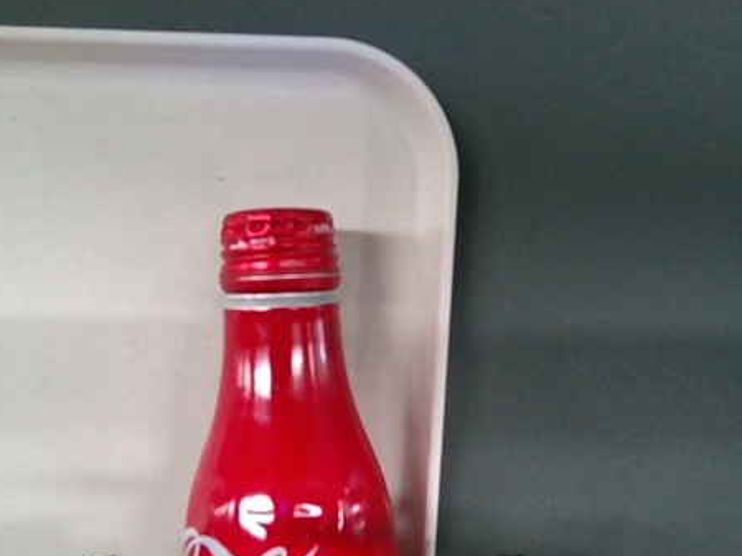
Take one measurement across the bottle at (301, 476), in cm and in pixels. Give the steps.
Real span ≈ 4.6 cm
Edges: (197, 476), (381, 476)
Span in the image = 381 − 197 = 184 px
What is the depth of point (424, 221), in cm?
18.2
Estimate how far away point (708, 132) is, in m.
0.180
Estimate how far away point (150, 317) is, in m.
0.184
